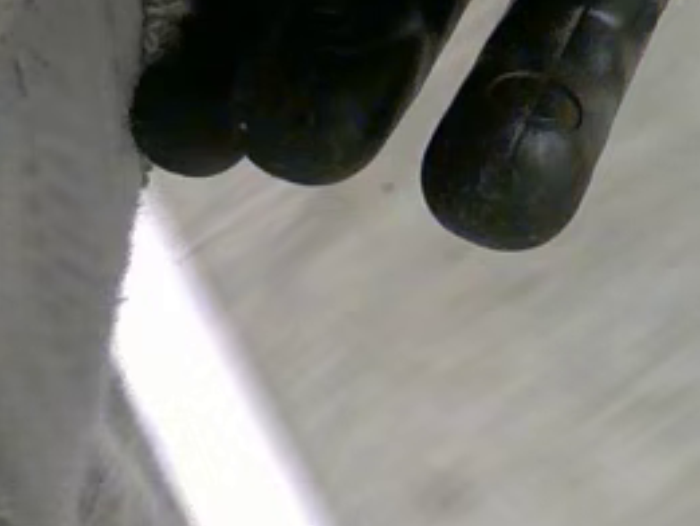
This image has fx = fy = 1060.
Looking through the camera, the point at x=505, y=309 is about 60.3 centimetres away.
Looking through the camera, the point at x=154, y=218 is about 65.9 centimetres away.
Looking through the camera, the point at x=398, y=328 is about 62.0 centimetres away.
Looking through the camera, the point at x=687, y=350 is about 57.1 centimetres away.
